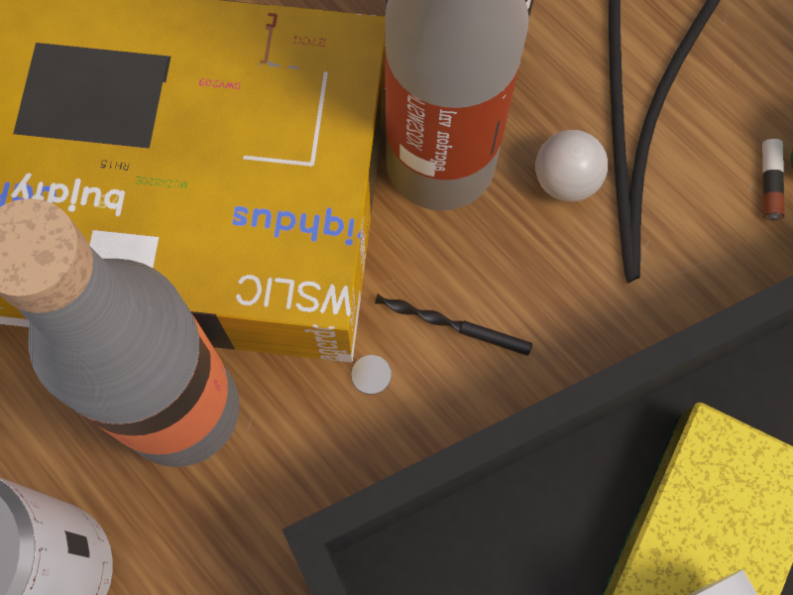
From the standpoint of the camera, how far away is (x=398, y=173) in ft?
1.738

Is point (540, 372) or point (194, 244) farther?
point (540, 372)

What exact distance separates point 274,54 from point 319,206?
0.085 m

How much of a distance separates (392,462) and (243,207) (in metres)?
0.145

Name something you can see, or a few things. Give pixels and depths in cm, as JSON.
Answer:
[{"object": "coin", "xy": [371, 374], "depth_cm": 52.0}, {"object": "ball", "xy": [571, 166], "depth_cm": 51.9}]

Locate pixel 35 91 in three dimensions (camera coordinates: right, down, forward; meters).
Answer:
(-0.177, -0.101, 0.501)

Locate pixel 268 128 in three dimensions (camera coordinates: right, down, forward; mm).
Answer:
(-62, -82, 496)

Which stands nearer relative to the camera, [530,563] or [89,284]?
[89,284]

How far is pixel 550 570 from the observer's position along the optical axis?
490 mm

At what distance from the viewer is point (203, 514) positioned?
50.0cm

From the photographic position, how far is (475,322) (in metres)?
0.531

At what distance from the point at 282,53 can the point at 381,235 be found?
107 millimetres

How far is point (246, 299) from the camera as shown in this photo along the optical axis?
1.539 ft

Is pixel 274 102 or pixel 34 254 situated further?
pixel 274 102

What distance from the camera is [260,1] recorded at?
58.8cm

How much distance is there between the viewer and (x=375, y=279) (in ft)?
1.764

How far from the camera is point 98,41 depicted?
1.672ft
